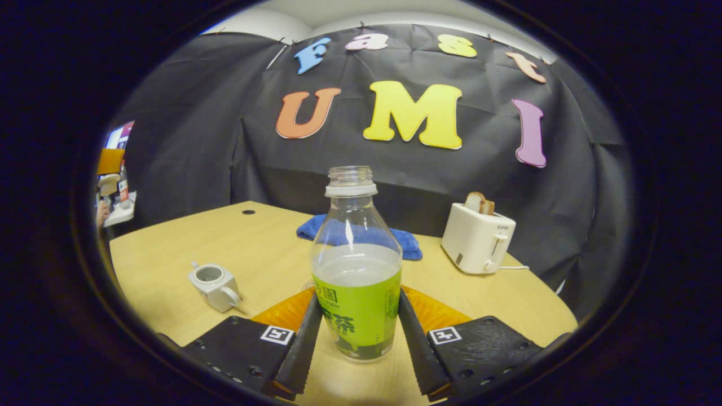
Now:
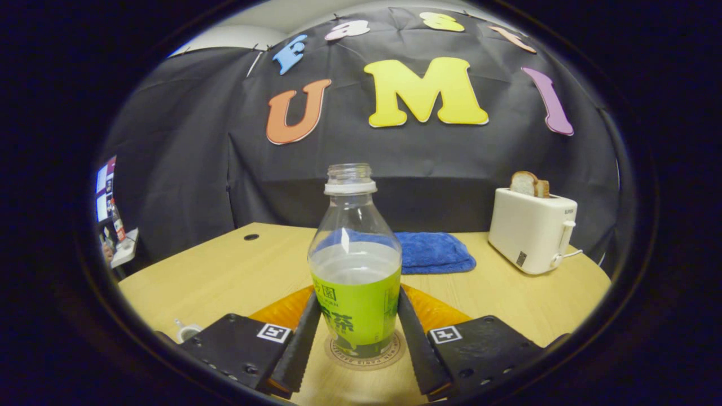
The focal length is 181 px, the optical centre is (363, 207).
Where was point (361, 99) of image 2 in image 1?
[361, 112]
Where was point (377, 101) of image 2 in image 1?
[373, 117]
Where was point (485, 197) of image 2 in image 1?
[444, 208]
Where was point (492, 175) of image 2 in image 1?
[452, 192]
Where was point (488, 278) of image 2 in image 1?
[431, 269]
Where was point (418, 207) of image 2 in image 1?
[387, 208]
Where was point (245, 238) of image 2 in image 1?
[242, 212]
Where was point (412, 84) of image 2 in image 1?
[405, 107]
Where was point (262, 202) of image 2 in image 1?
[259, 184]
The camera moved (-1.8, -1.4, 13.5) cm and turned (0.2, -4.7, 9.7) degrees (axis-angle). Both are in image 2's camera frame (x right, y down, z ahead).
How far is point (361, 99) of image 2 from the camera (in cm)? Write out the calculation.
Same point in image 1: (361, 112)
Lens distortion: too large to triangulate
Depth ≈ 50.9 cm
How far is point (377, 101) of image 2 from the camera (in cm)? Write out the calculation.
Same point in image 1: (373, 117)
Lens distortion: too large to triangulate
Depth ≈ 48.9 cm
